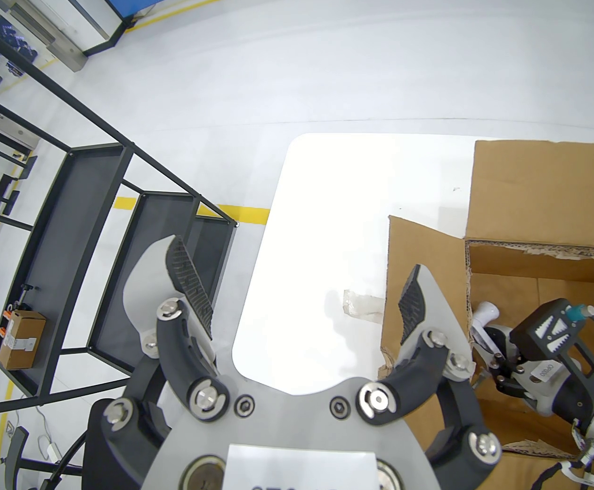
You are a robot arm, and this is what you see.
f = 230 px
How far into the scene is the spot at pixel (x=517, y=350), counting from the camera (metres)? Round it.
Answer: 0.30
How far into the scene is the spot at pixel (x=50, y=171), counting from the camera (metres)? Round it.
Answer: 1.99
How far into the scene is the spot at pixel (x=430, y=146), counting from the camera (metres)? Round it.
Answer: 0.50
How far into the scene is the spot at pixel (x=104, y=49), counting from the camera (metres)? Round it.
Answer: 2.45
